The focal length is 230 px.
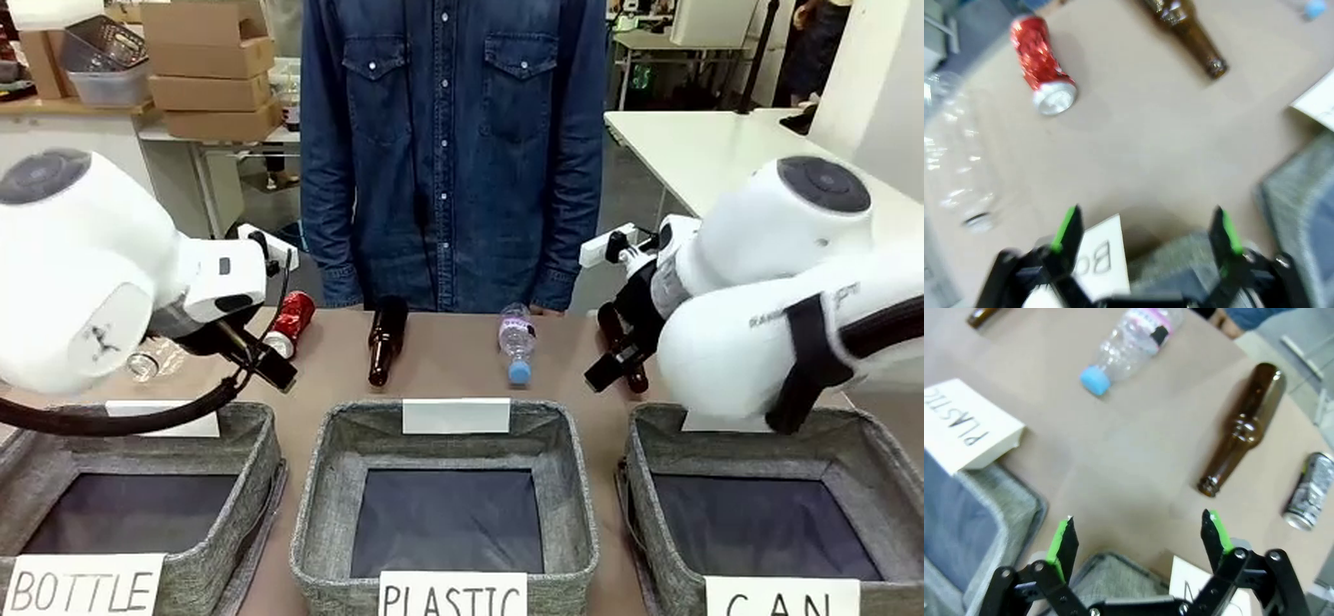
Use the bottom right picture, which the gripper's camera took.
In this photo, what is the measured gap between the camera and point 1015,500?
205 mm

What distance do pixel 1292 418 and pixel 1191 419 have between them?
0.592 ft

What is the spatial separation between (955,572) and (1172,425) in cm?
35.0

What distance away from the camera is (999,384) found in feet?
0.833

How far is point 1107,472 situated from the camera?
0.865 ft

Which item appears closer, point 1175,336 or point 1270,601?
point 1270,601

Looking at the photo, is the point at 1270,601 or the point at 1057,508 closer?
the point at 1270,601

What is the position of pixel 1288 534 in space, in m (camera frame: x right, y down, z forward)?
(0.244, 0.104, 0.288)

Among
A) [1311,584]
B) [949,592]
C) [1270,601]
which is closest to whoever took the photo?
[1270,601]

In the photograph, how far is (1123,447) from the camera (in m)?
0.267

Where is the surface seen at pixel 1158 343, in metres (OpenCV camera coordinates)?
(0.033, -0.141, 0.242)

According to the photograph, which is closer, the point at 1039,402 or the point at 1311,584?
the point at 1039,402

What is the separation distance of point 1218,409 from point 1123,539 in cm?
20.1

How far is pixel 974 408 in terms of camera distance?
0.201 metres

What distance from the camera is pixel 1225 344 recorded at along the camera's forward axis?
0.290 m

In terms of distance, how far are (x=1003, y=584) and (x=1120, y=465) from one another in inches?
7.72

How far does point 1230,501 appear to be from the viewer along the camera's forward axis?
278 mm

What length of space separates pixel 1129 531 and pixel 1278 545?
0.228 meters

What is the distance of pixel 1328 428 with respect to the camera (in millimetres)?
1208

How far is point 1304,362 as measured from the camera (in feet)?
3.906

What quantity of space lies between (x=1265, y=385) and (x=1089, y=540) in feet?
0.925

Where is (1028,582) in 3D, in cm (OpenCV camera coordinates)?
(-4.5, 5.1, 8.8)

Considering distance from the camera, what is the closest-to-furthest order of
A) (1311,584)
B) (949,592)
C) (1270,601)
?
(1270,601)
(949,592)
(1311,584)
